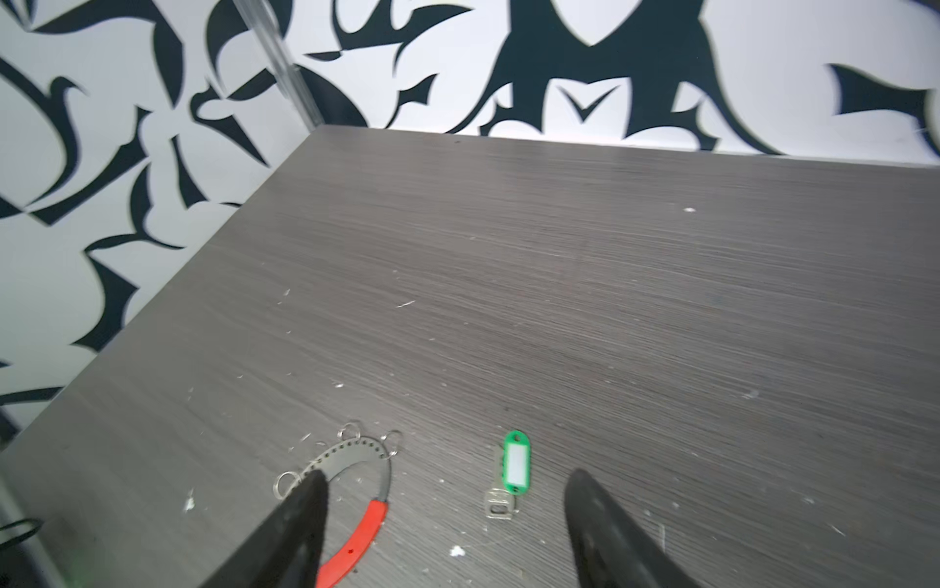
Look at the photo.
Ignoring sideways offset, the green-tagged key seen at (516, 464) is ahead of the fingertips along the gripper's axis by 13.1 cm.
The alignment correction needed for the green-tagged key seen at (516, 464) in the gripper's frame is 6.2 cm right and 16.1 cm down.
